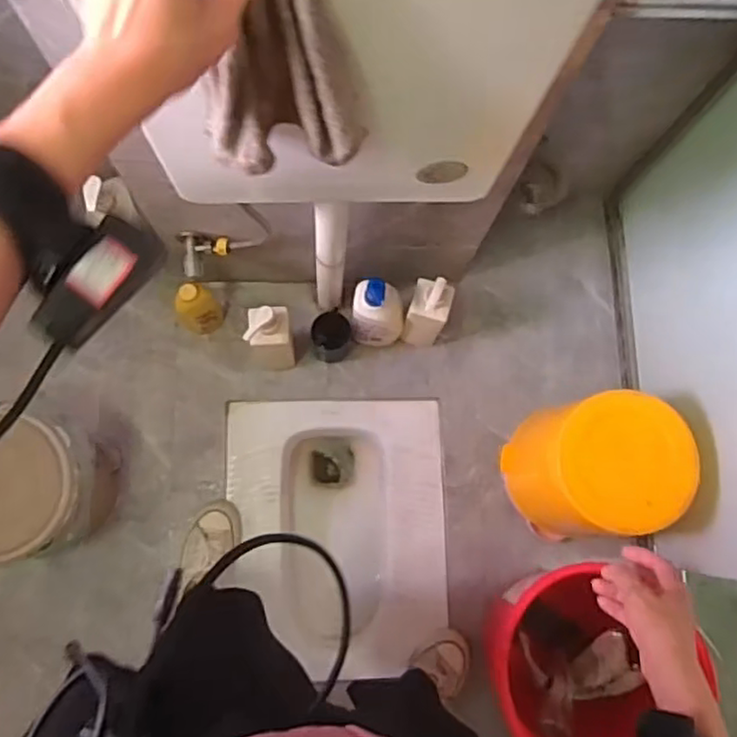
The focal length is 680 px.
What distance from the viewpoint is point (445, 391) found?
1.403 m

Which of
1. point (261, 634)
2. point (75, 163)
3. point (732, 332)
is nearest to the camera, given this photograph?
point (75, 163)

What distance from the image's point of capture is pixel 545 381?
1433 millimetres

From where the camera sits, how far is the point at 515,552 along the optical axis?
136.1 cm

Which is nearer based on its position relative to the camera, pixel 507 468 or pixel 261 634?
pixel 261 634

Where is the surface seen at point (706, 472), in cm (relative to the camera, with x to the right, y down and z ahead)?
(57.5, 17.7, 115.2)

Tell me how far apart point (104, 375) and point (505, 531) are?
2.818 feet

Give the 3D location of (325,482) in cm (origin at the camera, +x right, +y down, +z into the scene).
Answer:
(-9.7, 25.8, 152.6)

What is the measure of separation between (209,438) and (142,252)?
3.519ft

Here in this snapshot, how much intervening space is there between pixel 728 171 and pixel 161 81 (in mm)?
939

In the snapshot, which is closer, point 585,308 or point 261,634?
point 261,634

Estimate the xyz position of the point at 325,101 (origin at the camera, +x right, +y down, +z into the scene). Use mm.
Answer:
(-34, -209, 529)

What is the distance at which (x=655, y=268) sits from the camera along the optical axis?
1220mm

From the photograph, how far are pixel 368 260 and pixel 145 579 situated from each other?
75.6cm

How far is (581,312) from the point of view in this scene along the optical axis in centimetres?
145.5

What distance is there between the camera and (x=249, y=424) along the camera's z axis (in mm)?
1381

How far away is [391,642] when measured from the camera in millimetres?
1303

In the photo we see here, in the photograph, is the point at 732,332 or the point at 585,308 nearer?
the point at 732,332

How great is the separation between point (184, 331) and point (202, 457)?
0.256 meters

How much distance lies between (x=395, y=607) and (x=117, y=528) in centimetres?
56.5

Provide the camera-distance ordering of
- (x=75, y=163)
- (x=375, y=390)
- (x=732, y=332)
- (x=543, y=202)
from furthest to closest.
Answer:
(x=375, y=390) > (x=543, y=202) > (x=732, y=332) > (x=75, y=163)

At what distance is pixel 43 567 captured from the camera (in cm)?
127.3

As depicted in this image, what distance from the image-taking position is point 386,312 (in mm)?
1218
